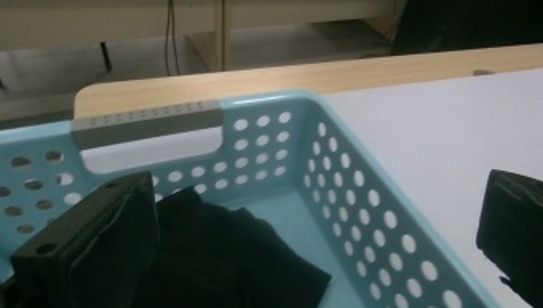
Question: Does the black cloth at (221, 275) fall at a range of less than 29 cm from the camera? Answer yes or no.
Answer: Yes.

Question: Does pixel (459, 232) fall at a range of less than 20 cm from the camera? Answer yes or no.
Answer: No.

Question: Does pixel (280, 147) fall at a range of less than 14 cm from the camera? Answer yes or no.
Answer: No.

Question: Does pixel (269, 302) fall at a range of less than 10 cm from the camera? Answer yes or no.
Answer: No.

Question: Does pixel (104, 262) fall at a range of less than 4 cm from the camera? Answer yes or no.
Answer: No.

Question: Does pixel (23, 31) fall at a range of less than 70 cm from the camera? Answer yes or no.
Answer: No.

